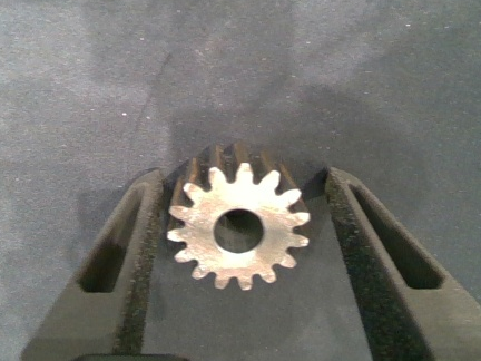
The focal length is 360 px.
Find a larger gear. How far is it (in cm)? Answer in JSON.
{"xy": [241, 218], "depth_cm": 11.8}
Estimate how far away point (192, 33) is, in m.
0.106
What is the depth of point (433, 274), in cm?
8.1
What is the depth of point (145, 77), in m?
0.111
